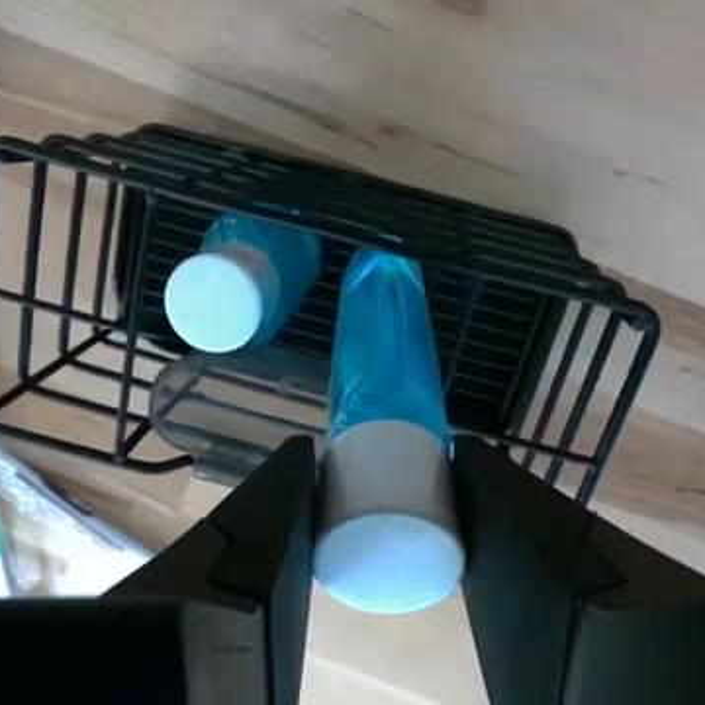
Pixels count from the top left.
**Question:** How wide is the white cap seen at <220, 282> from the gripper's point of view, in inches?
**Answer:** 0.9

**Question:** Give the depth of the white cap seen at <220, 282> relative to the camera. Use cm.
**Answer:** 13.9

